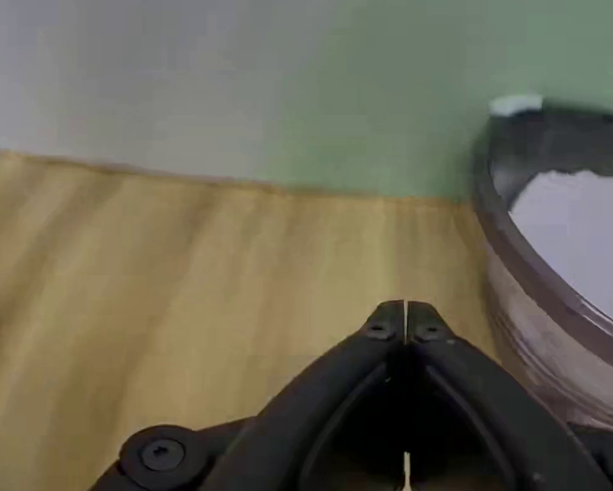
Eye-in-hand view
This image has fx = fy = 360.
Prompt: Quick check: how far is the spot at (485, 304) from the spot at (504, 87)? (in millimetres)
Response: 245 millimetres

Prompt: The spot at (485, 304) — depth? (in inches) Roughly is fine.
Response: 13 inches

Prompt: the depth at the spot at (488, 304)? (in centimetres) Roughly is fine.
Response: 33 centimetres

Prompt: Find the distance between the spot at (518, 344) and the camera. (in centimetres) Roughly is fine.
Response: 25 centimetres

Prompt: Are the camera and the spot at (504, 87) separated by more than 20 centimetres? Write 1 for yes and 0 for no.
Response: 1

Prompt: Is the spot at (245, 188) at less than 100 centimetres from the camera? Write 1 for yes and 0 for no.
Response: 1

